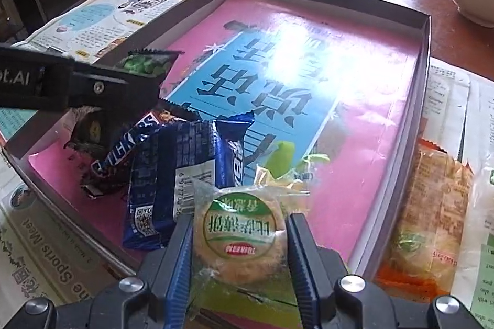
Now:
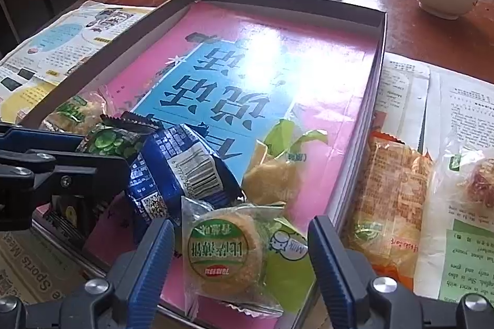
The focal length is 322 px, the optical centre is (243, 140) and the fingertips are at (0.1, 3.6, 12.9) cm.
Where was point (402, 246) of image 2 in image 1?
[443, 260]
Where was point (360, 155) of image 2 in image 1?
[409, 162]
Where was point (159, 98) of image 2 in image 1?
[196, 86]
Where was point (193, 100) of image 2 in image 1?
[232, 91]
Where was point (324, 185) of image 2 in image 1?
[366, 190]
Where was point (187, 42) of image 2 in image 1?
[225, 30]
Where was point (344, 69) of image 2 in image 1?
[387, 70]
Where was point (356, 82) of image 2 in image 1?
[399, 85]
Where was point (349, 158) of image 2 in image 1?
[391, 163]
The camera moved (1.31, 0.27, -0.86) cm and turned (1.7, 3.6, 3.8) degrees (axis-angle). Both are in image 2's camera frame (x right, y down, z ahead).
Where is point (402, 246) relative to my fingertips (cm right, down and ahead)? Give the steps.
Match in image 1: (443, 260)
Lens distortion: too large to triangulate
Depth by eye: about 13.5 cm
Right of the camera: about 7.7 cm
Down from the camera: about 5.1 cm
Offset = (right, down, depth) - fingertips = (7.7, 5.1, 13.5) - (0.1, 3.6, 12.9) = (7.6, 1.5, 0.6) cm
Between the fingers? no
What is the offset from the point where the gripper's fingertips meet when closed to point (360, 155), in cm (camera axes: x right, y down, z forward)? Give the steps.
Match in image 1: (409, 162)
Lens distortion: too large to triangulate
Depth by eye: about 15.8 cm
Right of the camera: about 6.0 cm
Down from the camera: about 0.8 cm
Offset = (right, down, depth) - fingertips = (6.0, 0.8, 15.8) - (0.1, 3.6, 12.9) = (5.9, -2.8, 2.9) cm
Between the fingers? no
